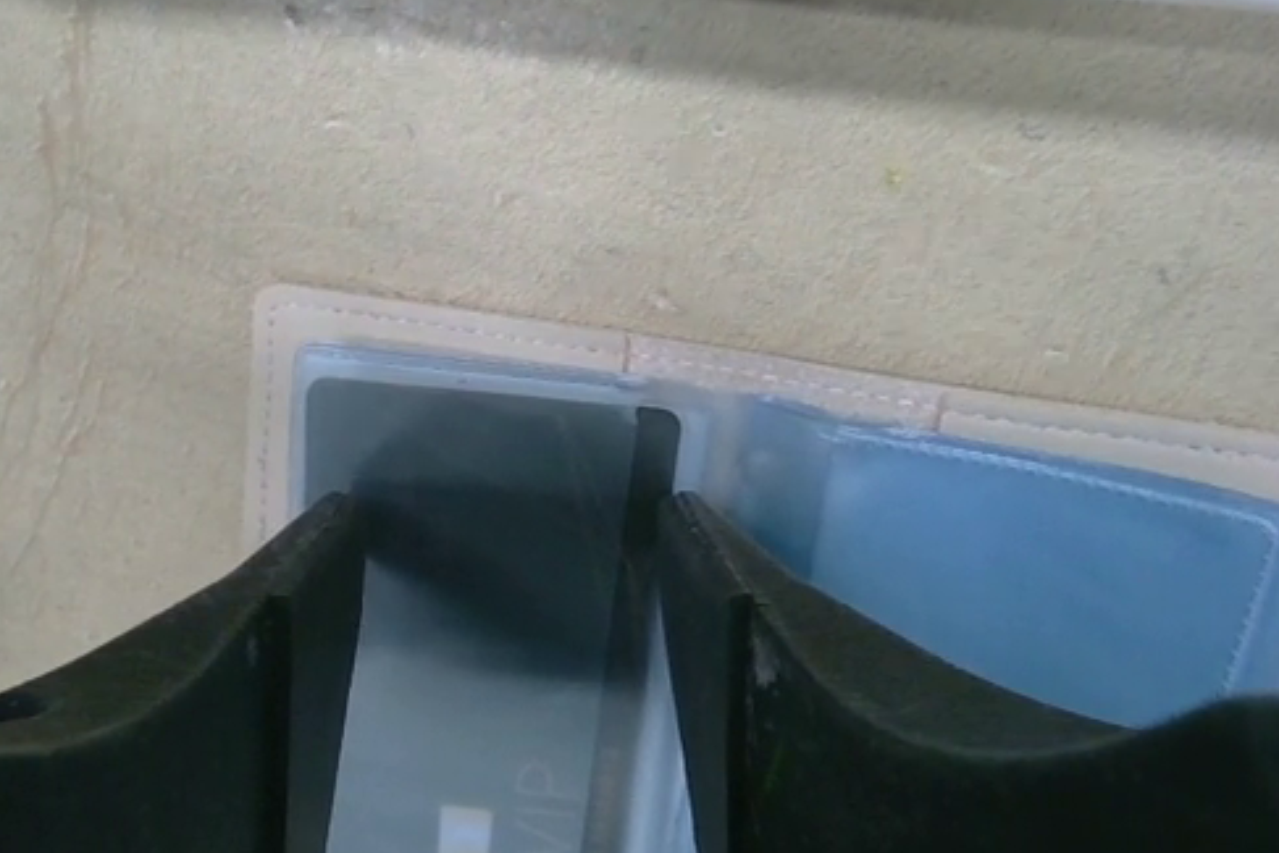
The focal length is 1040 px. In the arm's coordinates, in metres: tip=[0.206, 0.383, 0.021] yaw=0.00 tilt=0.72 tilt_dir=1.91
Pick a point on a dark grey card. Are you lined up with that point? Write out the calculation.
Dark grey card: at (476, 473)
Where the gripper would land if it went straight down: (520, 507)
Gap right in the image ≈ -0.006 m
Gap up in the image ≈ 0.005 m
Image right, in the arm's axes = (cos(yaw), sin(yaw)) = (cos(0.00), sin(0.00)) = (1.000, 0.000)
Image up, in the arm's axes = (-sin(yaw), cos(yaw)) = (0.000, 1.000)
Move = gap right * image right + gap up * image up = -0.006 * (1.000, 0.000) + 0.005 * (0.000, 1.000) = (-0.006, 0.005) m
Goal = tip + move = (0.206, 0.383) + (-0.006, 0.005) = (0.200, 0.388) m
Distance to move = sqrt((-0.006)^2 + 0.005^2) = 0.008 m
Lined up (within 0.02 m)? 0.008 < 0.02, so yes
